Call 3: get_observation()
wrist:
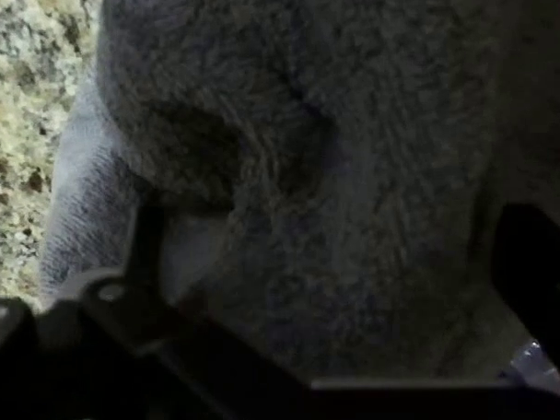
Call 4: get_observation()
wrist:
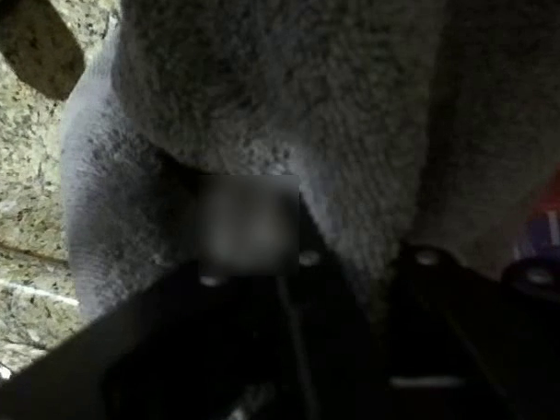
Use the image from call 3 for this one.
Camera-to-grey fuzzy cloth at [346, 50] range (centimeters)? 14.4 cm.
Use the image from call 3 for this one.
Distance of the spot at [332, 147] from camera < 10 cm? No.
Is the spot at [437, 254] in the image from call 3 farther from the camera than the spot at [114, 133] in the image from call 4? No.
